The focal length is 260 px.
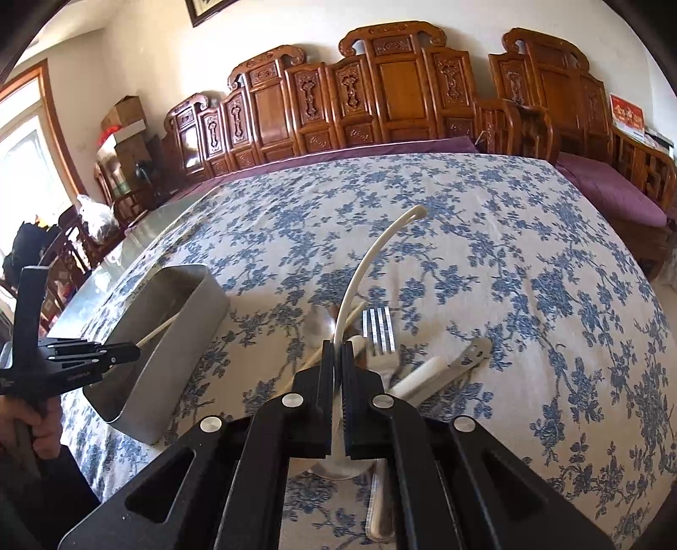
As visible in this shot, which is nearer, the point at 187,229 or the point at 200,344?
the point at 200,344

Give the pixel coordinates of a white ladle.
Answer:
(364, 266)

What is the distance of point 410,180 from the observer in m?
0.444

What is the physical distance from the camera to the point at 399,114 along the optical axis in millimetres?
1008

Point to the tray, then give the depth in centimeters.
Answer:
(178, 359), 21.4 centimeters

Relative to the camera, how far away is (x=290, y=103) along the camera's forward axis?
1.129 meters

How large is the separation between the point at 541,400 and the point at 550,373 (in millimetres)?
26

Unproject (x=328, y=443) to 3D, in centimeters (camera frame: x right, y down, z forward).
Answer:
(-0.3, 4.8, 6.9)

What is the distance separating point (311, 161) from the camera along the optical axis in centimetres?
110.3

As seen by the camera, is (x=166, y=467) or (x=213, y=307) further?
(x=213, y=307)

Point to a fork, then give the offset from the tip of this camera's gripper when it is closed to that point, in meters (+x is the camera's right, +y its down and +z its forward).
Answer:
(379, 334), offset (0.036, 0.006, 0.092)

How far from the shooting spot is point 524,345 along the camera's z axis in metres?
0.173

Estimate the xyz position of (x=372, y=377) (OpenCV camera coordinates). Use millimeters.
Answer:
(14, 36, 98)

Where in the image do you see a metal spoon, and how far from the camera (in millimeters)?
(316,328), 243 millimeters

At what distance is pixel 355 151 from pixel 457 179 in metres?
0.789

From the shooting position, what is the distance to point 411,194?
0.400 metres

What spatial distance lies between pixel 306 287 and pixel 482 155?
1.742 feet

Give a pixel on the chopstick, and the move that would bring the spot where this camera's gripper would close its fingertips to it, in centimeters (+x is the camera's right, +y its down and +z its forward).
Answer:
[149,337], offset (-24.3, 3.0, 13.8)

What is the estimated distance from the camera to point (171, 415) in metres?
0.195

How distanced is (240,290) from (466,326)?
0.849ft

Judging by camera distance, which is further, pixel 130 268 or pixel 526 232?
pixel 130 268

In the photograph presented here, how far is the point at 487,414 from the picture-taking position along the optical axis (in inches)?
5.73
